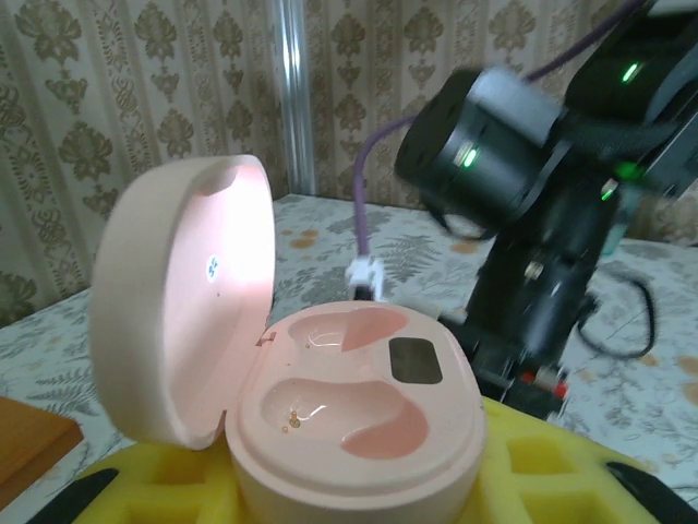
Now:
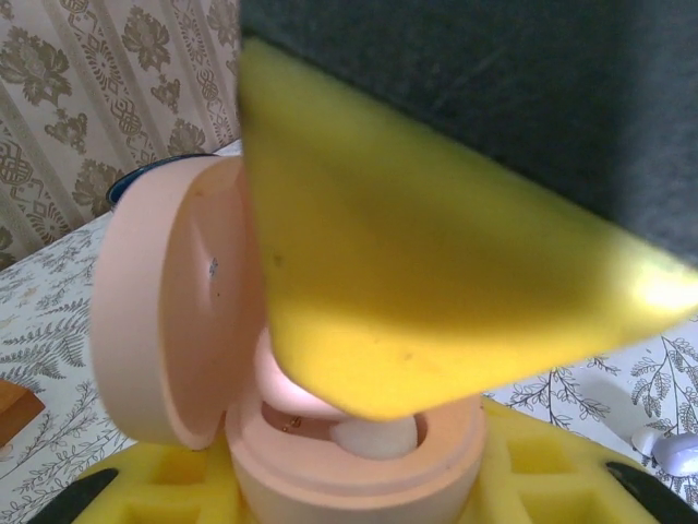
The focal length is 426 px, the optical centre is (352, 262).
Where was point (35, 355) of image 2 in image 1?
[68, 395]
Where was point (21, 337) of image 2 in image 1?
[52, 379]
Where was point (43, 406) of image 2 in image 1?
[82, 437]
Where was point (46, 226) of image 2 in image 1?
[66, 282]
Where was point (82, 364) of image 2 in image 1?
hidden
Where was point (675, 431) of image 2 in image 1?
hidden
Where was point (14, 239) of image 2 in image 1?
[38, 291]
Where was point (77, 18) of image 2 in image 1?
[127, 115]
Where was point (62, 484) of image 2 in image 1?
hidden
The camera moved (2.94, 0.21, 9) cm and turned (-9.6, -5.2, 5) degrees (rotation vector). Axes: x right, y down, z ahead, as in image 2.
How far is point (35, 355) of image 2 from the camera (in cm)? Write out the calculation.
Same point in image 1: (68, 395)
Lens distortion: small
Corrected for the turn = (68, 395) rotated by (9.6, 5.2, -5) degrees = (139, 335)
Disparity in x = 139 - 35 = 104 px
Pixels from centre = 139 - 352 = -213 px
Depth = (focal length * move right - pixels from centre * move ahead) / disparity = (426 * 2.94 - (-213) * 9) / 104 = (1252.44 - (-1917)) / 104 = 3169.44 / 104 = 30.5 cm
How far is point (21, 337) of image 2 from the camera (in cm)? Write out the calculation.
Same point in image 1: (52, 379)
Lens distortion: small
Corrected for the turn = (52, 379) rotated by (9.6, 5.2, -5) degrees = (122, 322)
Disparity in x = 122 - 21 = 101 px
Pixels from centre = 122 - 352 = -230 px
Depth = (focal length * move right - pixels from centre * move ahead) / disparity = (426 * 2.94 - (-230) * 9) / 101 = (1252.44 - (-2070)) / 101 = 3322.44 / 101 = 32.9 cm
